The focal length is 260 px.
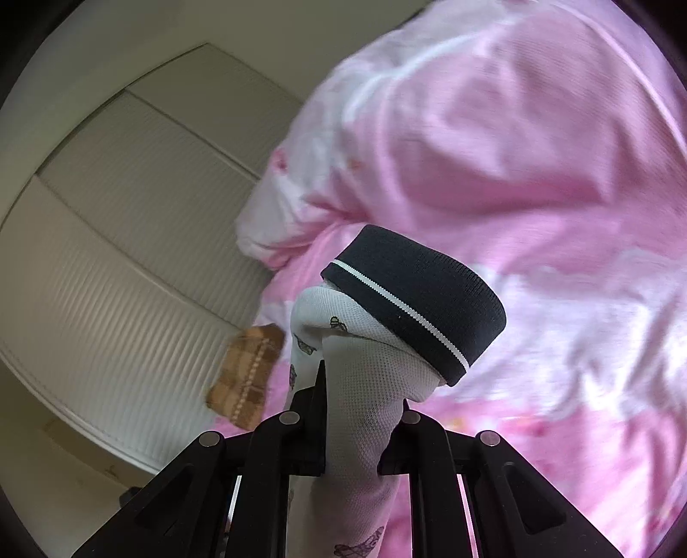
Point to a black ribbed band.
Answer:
(415, 297)

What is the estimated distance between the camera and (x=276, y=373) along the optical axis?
0.428 meters

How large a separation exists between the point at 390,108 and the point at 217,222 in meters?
1.425

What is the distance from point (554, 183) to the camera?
0.469ft

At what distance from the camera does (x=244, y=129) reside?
1559 millimetres

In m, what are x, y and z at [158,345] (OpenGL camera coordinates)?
(-0.952, -0.258, -1.071)

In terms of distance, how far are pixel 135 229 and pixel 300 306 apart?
1515 mm

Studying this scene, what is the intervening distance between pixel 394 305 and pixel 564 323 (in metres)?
0.152

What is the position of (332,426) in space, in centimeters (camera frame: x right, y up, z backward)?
(-0.5, -4.1, -7.5)

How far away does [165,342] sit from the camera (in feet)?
3.607

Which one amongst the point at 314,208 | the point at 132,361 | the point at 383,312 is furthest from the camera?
the point at 132,361

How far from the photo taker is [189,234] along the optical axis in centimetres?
126.9

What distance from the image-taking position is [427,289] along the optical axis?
0.075 meters

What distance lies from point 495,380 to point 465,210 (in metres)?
0.177

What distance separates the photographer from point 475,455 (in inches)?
2.43

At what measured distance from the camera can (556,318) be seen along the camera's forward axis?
0.470 ft

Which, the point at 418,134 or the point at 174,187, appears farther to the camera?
the point at 174,187

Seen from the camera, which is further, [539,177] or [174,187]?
[174,187]
